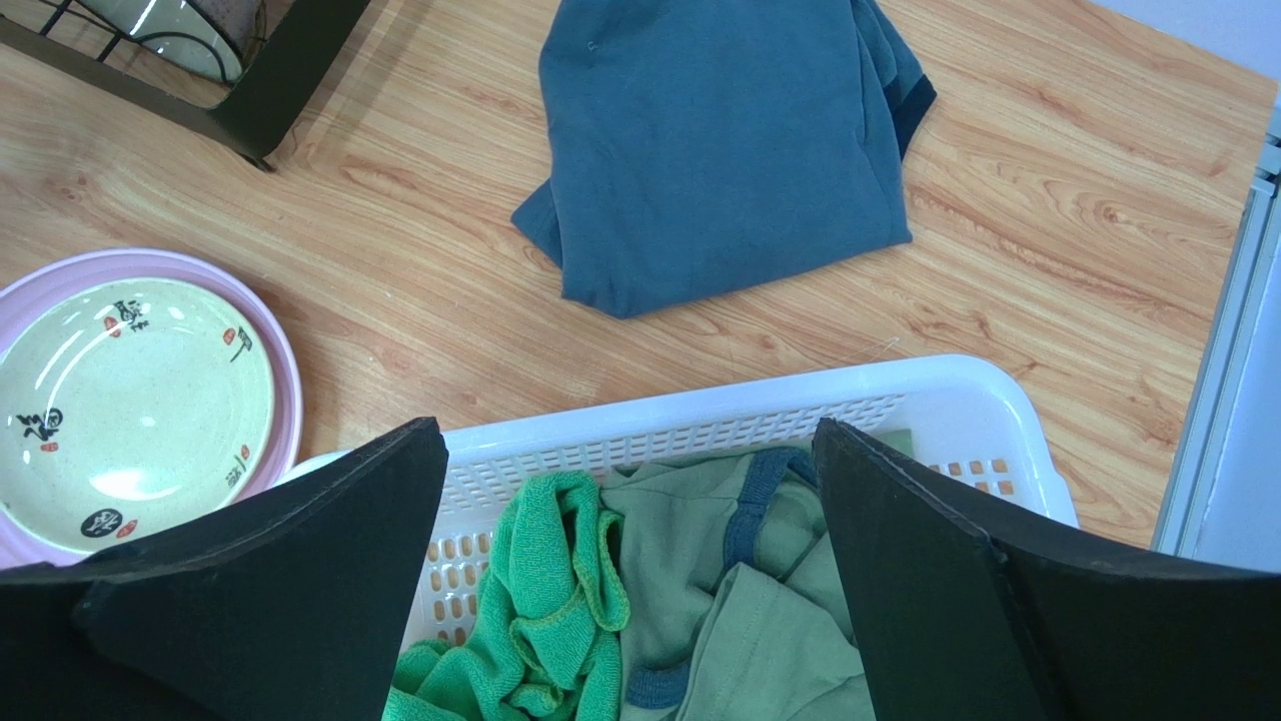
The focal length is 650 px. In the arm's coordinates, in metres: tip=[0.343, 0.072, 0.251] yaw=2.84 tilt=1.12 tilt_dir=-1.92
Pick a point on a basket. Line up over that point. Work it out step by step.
Basket: pixel (949, 397)
Spot straight below the gripper: (603, 475)
Gap right in the image ≈ 0.159 m
Gap up in the image ≈ 0.034 m
Image right, in the arm's axes = (cos(yaw), sin(yaw)) = (cos(2.84), sin(2.84)) = (-0.955, 0.297)
Image up, in the arm's axes = (-sin(yaw), cos(yaw)) = (-0.297, -0.955)
Move = gap right * image right + gap up * image up = 0.159 * (-0.955, 0.297) + 0.034 * (-0.297, -0.955) = (-0.162, 0.015) m
Target = tip + move = (0.343, 0.072) + (-0.162, 0.015) = (0.181, 0.087) m
Length of the move = sqrt((-0.162)^2 + 0.015^2) = 0.163 m
Lined up before moving (within 0.02 m)? 0.163 >= 0.02, so no
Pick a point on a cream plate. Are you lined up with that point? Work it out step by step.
Cream plate: pixel (135, 372)
Spot straight below the gripper: (603, 475)
Gap right in the image ≈ -0.267 m
Gap up in the image ≈ 0.060 m
Image right, in the arm's axes = (cos(yaw), sin(yaw)) = (cos(2.84), sin(2.84)) = (-0.955, 0.297)
Image up, in the arm's axes = (-sin(yaw), cos(yaw)) = (-0.297, -0.955)
Move = gap right * image right + gap up * image up = -0.267 * (-0.955, 0.297) + 0.060 * (-0.297, -0.955) = (0.237, -0.137) m
Target = tip + move = (0.343, 0.072) + (0.237, -0.137) = (0.580, -0.065) m
Length of the move = sqrt(0.237^2 + (-0.137)^2) = 0.274 m
Lined up (within 0.02 m)? 0.274 >= 0.02, so no
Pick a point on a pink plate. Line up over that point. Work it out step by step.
Pink plate: pixel (104, 266)
Spot straight below the gripper: (603, 475)
Gap right in the image ≈ -0.280 m
Gap up in the image ≈ 0.116 m
Image right, in the arm's axes = (cos(yaw), sin(yaw)) = (cos(2.84), sin(2.84)) = (-0.955, 0.297)
Image up, in the arm's axes = (-sin(yaw), cos(yaw)) = (-0.297, -0.955)
Move = gap right * image right + gap up * image up = -0.280 * (-0.955, 0.297) + 0.116 * (-0.297, -0.955) = (0.233, -0.194) m
Target = tip + move = (0.343, 0.072) + (0.233, -0.194) = (0.576, -0.122) m
Length of the move = sqrt(0.233^2 + (-0.194)^2) = 0.303 m
Lined up before moving (within 0.02 m)? 0.303 >= 0.02, so no
